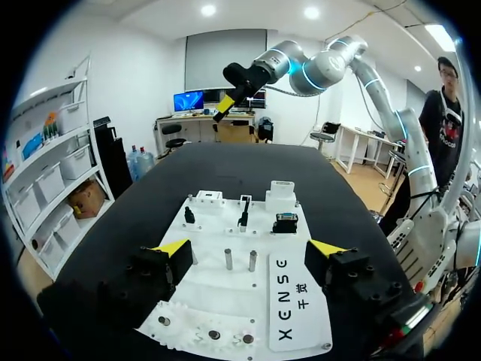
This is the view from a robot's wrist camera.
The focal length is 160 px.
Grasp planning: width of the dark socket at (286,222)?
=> 3.7 centimetres
